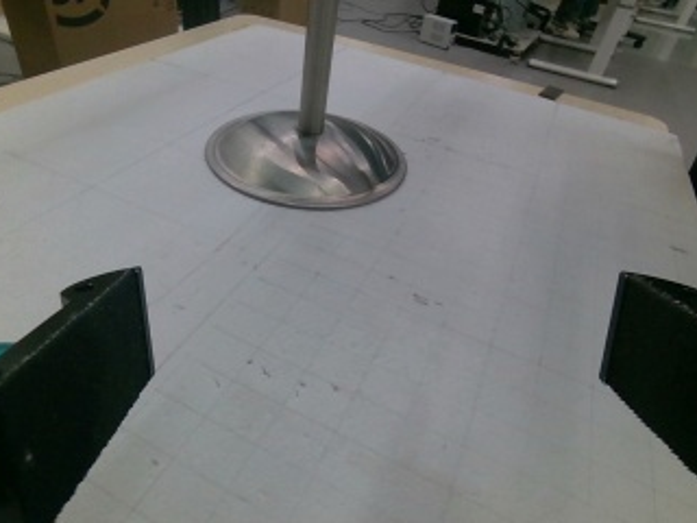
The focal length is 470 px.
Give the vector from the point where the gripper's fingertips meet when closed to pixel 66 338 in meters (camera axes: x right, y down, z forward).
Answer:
(-0.046, 0.004, -0.046)

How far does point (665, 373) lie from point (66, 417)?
0.086 m

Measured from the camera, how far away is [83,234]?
255 mm

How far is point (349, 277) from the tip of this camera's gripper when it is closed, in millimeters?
146

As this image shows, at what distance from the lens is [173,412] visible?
7.19 inches

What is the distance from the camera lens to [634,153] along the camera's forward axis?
1.485ft

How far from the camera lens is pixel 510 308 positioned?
10.23 inches

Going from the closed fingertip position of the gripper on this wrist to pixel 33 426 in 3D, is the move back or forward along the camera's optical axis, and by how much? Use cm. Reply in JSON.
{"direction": "back", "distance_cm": 5.3}

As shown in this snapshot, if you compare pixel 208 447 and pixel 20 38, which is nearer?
pixel 208 447

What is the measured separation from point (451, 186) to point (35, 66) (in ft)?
5.116

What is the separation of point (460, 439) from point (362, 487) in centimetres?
4.7

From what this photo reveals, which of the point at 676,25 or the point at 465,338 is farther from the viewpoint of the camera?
the point at 676,25

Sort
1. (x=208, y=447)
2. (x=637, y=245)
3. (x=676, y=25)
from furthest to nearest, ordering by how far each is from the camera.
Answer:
(x=676, y=25), (x=637, y=245), (x=208, y=447)

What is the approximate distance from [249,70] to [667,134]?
442mm

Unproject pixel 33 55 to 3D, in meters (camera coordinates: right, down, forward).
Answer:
(-0.944, -0.618, 1.368)

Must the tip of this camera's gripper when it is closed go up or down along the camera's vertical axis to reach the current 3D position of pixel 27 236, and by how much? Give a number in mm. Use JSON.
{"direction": "up", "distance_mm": 21}

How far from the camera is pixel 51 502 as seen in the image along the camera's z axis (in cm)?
6.4

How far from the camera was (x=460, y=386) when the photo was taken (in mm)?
214

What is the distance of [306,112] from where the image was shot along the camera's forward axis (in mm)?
334

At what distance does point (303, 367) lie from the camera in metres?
0.209

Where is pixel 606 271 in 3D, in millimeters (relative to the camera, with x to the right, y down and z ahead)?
(161, 6, 301)

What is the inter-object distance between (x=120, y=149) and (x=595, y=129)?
447 millimetres

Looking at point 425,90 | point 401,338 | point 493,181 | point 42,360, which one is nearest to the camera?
point 42,360

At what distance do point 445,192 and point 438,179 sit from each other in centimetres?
1.8

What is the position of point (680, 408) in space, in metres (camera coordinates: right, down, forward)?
(0.045, 0.020, 0.066)

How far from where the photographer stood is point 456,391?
0.694ft

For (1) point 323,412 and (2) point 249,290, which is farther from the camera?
(2) point 249,290
